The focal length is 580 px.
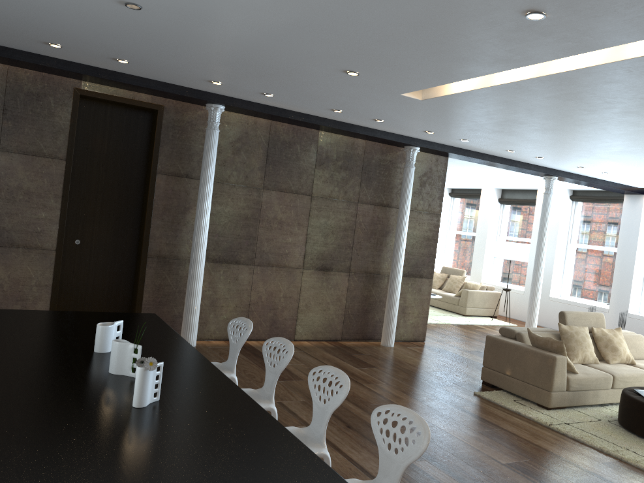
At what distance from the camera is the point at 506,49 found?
155 inches

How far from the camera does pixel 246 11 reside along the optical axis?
383cm

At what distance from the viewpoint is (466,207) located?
50.4 ft

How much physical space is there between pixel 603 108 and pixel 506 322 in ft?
25.5

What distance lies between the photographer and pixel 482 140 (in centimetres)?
760

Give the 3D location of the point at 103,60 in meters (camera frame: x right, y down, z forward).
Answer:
(-2.16, -1.79, 5.72)

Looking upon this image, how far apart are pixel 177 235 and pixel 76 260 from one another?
1.18 m

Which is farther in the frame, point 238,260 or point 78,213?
point 238,260

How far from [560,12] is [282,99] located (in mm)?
3806

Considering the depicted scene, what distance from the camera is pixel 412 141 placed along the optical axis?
8072 millimetres

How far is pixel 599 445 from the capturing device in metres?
5.09

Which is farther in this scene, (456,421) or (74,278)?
(74,278)

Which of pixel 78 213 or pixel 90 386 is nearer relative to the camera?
pixel 90 386

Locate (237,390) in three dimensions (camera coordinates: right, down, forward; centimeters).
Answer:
(-45, 79, 308)

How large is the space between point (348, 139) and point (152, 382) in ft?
19.3

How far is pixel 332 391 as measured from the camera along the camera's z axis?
579 cm

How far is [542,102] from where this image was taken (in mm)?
5264

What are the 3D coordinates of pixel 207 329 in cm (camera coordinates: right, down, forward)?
(-145, 111, 734)

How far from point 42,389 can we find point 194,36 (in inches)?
115

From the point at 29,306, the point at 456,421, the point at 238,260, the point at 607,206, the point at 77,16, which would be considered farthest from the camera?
the point at 607,206

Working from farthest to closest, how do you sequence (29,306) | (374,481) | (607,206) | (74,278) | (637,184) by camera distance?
1. (607,206)
2. (637,184)
3. (74,278)
4. (29,306)
5. (374,481)

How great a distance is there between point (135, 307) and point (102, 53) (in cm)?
296

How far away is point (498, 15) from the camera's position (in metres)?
3.37
